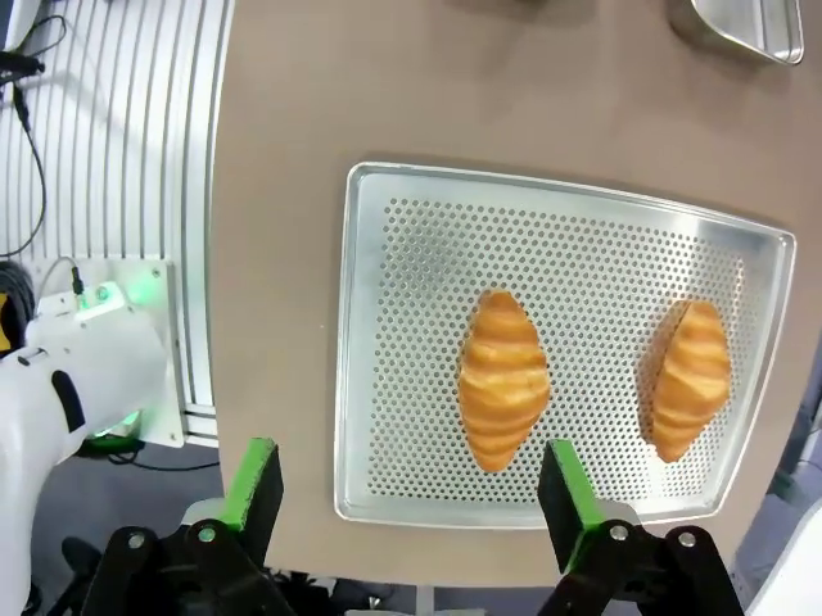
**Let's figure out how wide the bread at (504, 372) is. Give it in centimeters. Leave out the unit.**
6.7

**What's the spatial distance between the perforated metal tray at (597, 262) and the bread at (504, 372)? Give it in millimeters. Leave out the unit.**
117

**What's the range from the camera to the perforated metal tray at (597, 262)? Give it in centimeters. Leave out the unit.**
34.5

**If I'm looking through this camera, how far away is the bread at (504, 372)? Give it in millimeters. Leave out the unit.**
324

